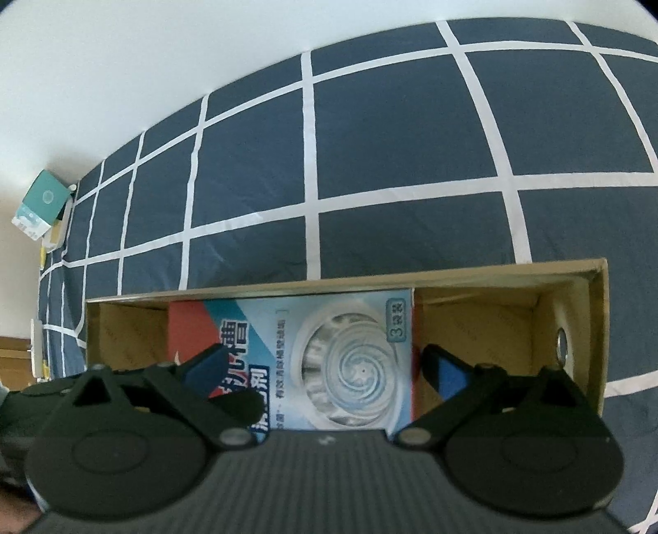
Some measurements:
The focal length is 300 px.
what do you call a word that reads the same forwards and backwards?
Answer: a palindrome
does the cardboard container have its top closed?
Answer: no, it's open at the top.
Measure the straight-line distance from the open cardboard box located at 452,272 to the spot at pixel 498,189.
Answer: Around 13.7 cm
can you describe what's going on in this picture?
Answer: a black two-fingered gripper is reaching over a cardboard box that holds a blue and red printed package. the box sits on dark fabric with white lines, with a pale wall behind it. a small teal box and a few other things are off to the left.
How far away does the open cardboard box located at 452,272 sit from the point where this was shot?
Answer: Around 9.3 cm
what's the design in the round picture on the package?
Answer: it's a pale blue and white swirl, like water spinning.
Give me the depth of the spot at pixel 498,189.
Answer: Around 18.6 cm
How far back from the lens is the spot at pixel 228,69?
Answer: Around 30.8 cm
